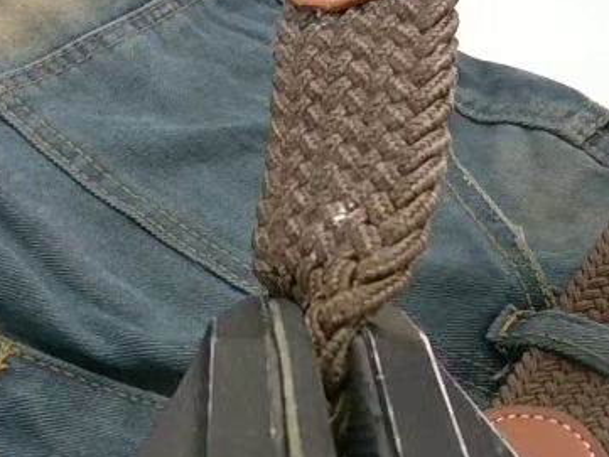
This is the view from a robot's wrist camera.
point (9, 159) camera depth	21.7 cm
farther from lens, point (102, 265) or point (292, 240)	point (102, 265)
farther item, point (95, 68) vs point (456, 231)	point (95, 68)
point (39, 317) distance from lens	18.2 cm
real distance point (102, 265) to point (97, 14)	13.9 cm
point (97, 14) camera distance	28.4 cm
